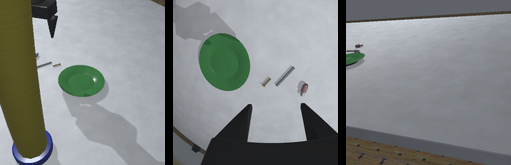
[request] Quick one: depth of the spot at (334, 56) in centimeters?
[reply] About 18.7 centimeters
[request] Report the depth value at the spot at (286, 140). (in centimeters)
[reply] About 36.8 centimeters
[request] Say the depth of the plate seen at (224, 62). (in centimeters)
[reply] About 25.2 centimeters
[request] The plug seen at (304, 89) further away than the spot at (270, 93)? Write 1 for yes and 0 for no.
[reply] 0
[request] Find the real distance, not the image one, between the spot at (286, 140) and the spot at (270, 93). (in centimeters)
[reply] About 25.3 centimeters
